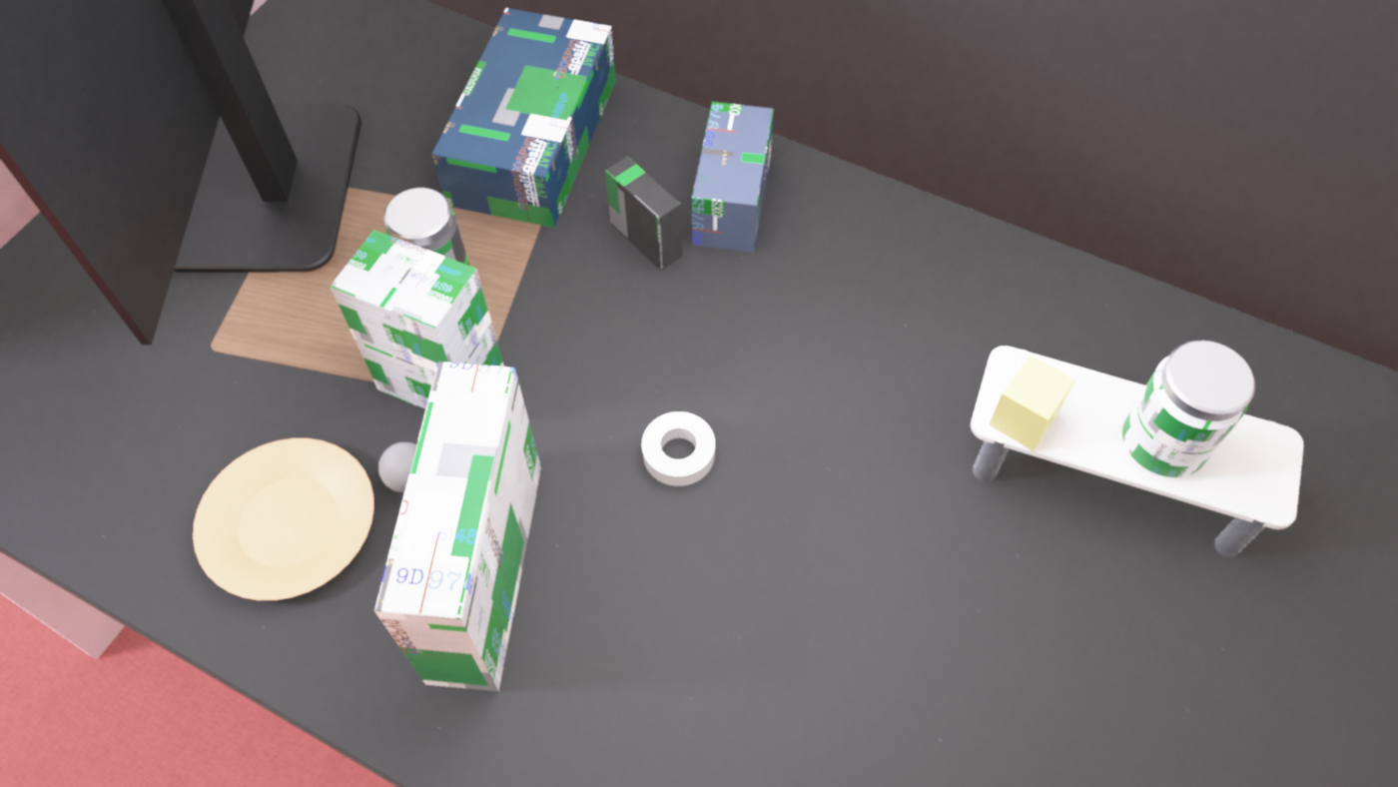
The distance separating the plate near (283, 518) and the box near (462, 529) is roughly 26 cm.
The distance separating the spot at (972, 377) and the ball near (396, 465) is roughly 52 cm.
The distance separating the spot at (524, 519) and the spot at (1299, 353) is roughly 72 cm.
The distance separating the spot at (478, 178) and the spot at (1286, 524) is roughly 77 cm.
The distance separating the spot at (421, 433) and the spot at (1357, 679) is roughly 75 cm.
